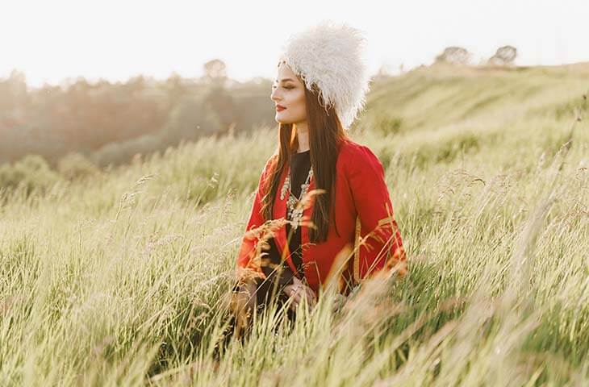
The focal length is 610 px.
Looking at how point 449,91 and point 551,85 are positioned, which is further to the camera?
point 449,91

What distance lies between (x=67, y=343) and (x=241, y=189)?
474cm

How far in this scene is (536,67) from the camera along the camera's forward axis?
32.3 m

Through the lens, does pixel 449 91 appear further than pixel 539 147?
Yes

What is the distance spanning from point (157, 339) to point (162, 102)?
43.0 meters

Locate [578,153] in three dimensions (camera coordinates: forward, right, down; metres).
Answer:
(6.17, 2.86, -0.40)

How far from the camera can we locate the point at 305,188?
2818 mm

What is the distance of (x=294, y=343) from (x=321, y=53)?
146cm

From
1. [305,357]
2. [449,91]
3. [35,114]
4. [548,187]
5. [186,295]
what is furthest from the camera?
[35,114]

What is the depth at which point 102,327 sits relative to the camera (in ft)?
6.86

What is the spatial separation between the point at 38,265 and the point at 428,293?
77.6 inches

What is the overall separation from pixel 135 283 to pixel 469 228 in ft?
5.23

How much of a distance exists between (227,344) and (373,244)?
0.76 metres

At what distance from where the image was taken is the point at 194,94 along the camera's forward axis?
45688 mm

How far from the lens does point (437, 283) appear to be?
250cm

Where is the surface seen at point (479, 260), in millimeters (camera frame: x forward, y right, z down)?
(2746, 829, 298)

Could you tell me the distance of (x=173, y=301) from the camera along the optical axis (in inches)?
88.5

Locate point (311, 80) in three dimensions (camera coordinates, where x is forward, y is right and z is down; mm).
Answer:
(2818, 80, -521)

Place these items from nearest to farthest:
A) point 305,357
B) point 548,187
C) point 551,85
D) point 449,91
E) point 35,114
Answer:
point 305,357 → point 548,187 → point 551,85 → point 449,91 → point 35,114

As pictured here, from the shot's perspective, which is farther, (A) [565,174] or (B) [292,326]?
(A) [565,174]

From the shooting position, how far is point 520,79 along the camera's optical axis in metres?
27.5

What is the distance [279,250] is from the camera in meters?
2.95

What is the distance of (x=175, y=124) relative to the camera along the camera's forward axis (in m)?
38.8
